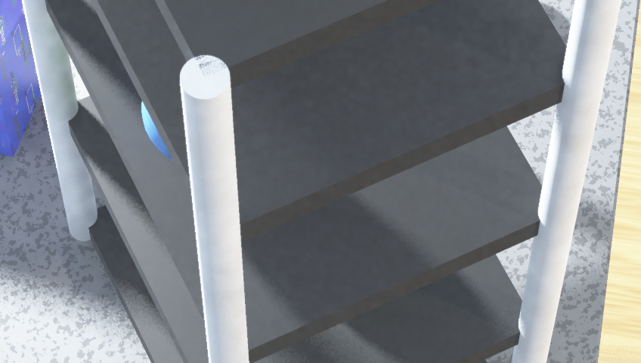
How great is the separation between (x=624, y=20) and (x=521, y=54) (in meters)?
0.54

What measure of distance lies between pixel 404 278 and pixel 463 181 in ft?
0.20

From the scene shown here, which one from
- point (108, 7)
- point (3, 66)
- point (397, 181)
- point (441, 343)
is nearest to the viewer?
point (108, 7)

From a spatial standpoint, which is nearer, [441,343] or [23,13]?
[441,343]

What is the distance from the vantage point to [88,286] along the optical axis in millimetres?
1603

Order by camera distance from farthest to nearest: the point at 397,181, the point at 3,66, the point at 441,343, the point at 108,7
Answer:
the point at 3,66, the point at 441,343, the point at 397,181, the point at 108,7

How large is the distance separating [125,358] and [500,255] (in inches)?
9.71

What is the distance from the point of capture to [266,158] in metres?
1.14

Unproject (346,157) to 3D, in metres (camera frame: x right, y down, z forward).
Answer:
(0.012, -0.011, 1.139)

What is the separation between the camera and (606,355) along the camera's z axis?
7.605 feet

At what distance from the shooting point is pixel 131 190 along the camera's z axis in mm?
1452

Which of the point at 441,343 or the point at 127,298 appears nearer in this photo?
the point at 441,343

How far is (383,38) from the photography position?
1.17 metres

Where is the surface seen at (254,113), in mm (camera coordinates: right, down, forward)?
(-30, -31, 1149)

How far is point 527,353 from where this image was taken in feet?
4.69

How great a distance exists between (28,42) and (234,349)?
0.44 meters

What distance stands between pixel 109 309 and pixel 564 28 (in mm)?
358

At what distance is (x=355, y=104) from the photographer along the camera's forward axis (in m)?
1.15

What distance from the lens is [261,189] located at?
113.2 cm

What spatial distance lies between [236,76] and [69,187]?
0.56 m

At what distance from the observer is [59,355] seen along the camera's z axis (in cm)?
158.2

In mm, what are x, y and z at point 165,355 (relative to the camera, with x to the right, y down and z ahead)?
(-96, 107, 1562)
